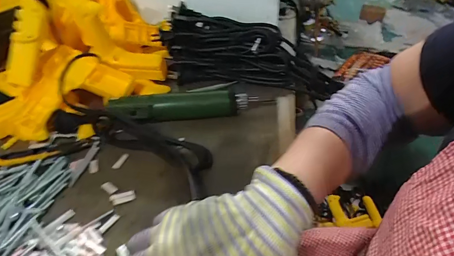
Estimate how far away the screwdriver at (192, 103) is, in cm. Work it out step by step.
Edges: (108, 110), (259, 101)
True size across the view ≈ 23.3 cm
Size in the image = √((259 - 108)² + (110 - 101)²) = 151 px
Focal length ≈ 280 px
Depth = focal length × true size / size in the image = 280 × 23.3 / 151 = 43.2 cm
